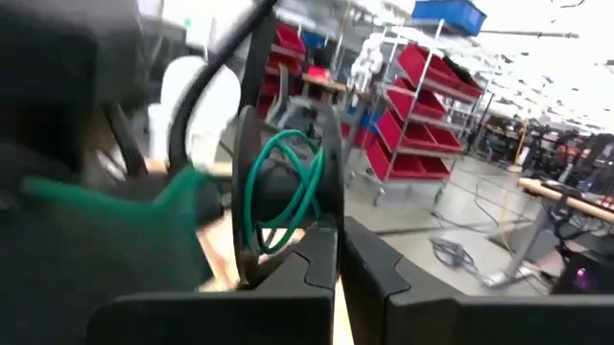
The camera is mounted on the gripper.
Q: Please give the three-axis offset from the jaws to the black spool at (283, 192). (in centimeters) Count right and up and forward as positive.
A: (-2.0, 1.0, 0.7)
